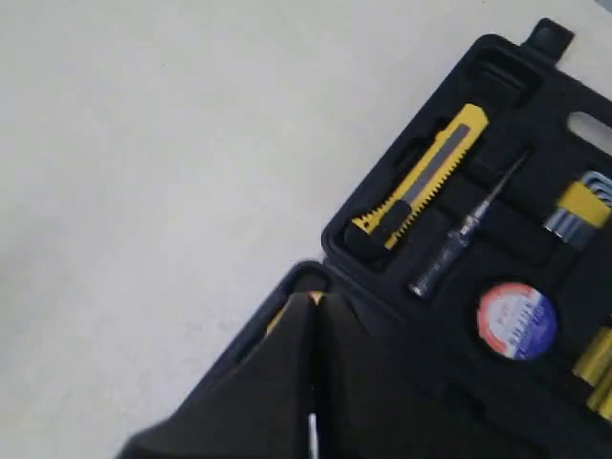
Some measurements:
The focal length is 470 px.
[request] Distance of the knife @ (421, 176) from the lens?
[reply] 13.7 inches.
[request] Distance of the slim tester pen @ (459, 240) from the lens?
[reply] 13.2 inches.
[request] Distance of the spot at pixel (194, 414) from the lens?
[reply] 2.5 inches.
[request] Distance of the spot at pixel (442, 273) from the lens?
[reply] 13.0 inches.
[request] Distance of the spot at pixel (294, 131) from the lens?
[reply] 15.0 inches.
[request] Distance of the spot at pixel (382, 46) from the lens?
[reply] 15.6 inches.
